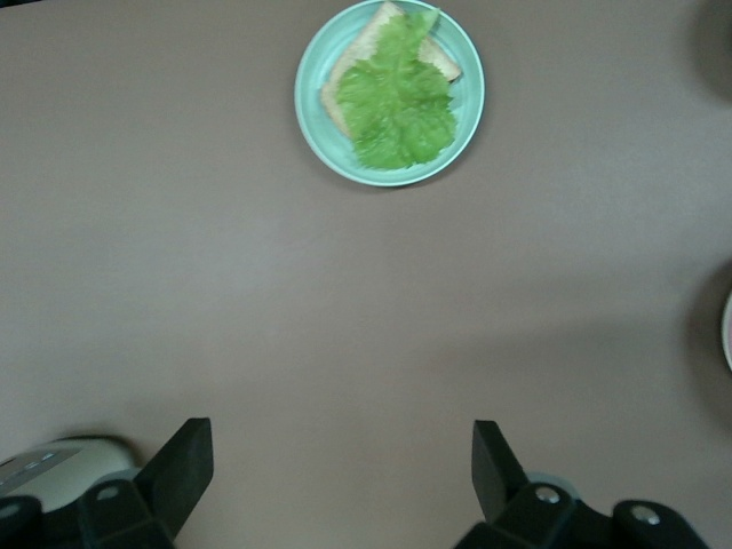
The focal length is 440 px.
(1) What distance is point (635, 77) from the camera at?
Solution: about 18.7 in
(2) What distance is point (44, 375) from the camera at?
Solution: about 20.9 in
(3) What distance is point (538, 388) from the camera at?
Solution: about 19.4 in
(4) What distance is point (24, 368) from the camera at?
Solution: about 21.0 in
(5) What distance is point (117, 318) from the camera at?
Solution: about 20.6 in
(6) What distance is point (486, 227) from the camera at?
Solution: about 19.3 in
